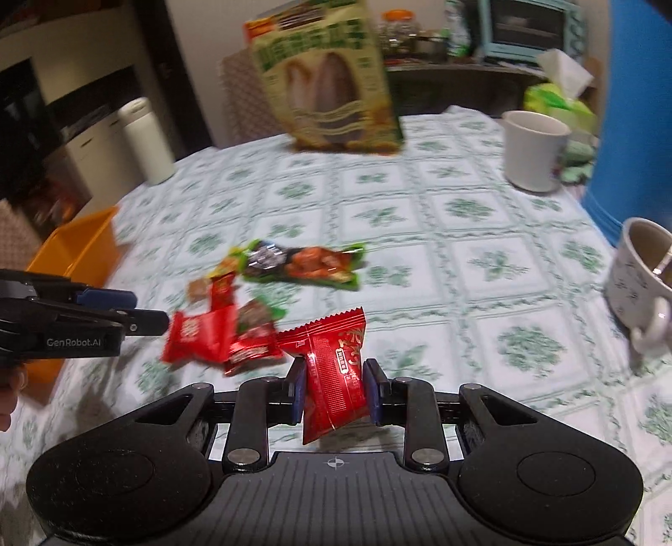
[request] Estimate the camera's range to the tall green sunflower-seed bag at <325, 84>. In centimeters, please.
[reply] 36.1 cm
[request] Does the camera see the spot at pixel <506, 284> from a shorter distance than the spot at pixel <492, 407>?
[reply] no
[request] Which is the more distant of the spot at pixel <568, 464> and the spot at pixel <548, 317>?
[reply] the spot at pixel <548, 317>
